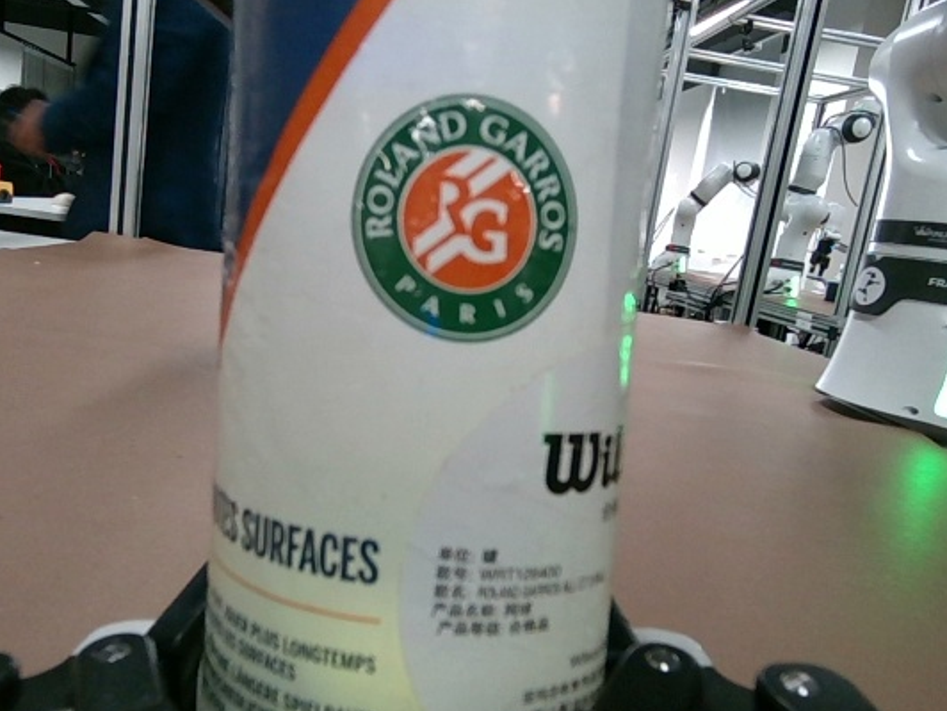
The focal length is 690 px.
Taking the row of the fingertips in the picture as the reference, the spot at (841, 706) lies below it.
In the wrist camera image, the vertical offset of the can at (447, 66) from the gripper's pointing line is 10 cm up.
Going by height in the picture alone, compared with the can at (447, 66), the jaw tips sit lower.
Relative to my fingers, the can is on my right.
